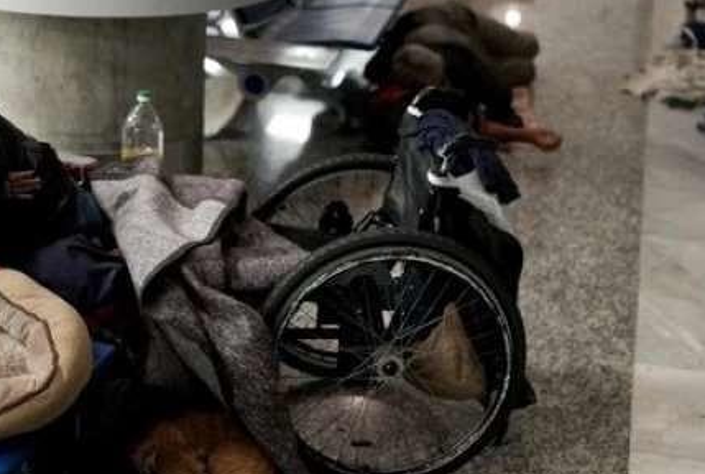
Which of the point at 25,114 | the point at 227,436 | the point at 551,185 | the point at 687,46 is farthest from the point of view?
the point at 687,46

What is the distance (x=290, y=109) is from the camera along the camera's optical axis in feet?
20.8

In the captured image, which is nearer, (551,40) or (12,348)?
(12,348)

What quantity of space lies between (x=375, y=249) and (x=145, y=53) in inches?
53.1

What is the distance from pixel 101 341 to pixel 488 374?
921mm

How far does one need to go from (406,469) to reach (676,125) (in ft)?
11.6

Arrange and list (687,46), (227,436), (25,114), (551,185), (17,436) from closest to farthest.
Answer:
(17,436)
(227,436)
(25,114)
(551,185)
(687,46)

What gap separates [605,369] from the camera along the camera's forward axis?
4347 millimetres

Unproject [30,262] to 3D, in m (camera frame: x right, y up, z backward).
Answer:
(-0.73, -0.06, -3.43)

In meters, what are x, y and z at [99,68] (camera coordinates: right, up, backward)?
(-0.73, 0.49, -4.38)

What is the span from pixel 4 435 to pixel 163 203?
93 centimetres

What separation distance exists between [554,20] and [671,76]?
1325 millimetres

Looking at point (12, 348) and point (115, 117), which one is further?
point (115, 117)

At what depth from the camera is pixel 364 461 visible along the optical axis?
12.1 ft

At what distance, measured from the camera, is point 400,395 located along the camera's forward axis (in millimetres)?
3810

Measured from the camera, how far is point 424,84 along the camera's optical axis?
5906mm

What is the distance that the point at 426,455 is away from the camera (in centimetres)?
374

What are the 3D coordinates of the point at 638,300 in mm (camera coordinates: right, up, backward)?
(914, -202, -4841)

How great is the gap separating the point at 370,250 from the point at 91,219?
2.28 ft

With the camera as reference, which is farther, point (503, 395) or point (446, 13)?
point (446, 13)

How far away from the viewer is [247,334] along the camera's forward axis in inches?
132

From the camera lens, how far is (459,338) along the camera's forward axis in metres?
3.53

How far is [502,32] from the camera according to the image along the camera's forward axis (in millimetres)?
6934
